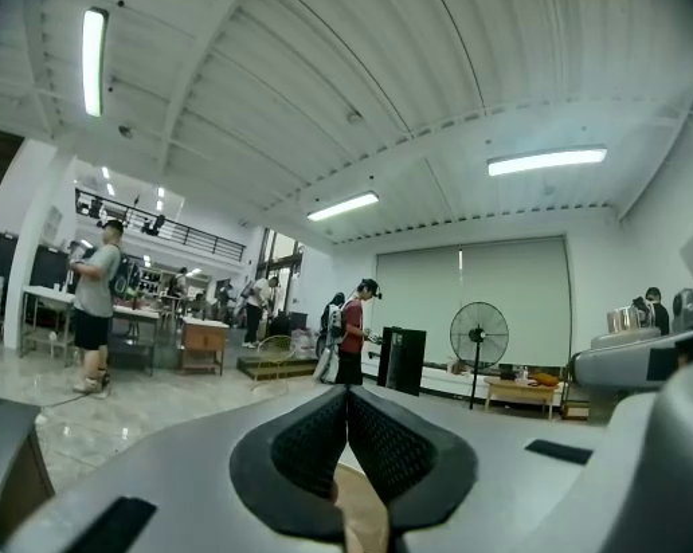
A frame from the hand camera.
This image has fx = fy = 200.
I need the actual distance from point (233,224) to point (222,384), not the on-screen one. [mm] 4675
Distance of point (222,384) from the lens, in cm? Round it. 213
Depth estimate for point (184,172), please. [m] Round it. 2.32
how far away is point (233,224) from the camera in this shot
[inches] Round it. 212
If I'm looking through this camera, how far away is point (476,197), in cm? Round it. 239
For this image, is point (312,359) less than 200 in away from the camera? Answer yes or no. yes
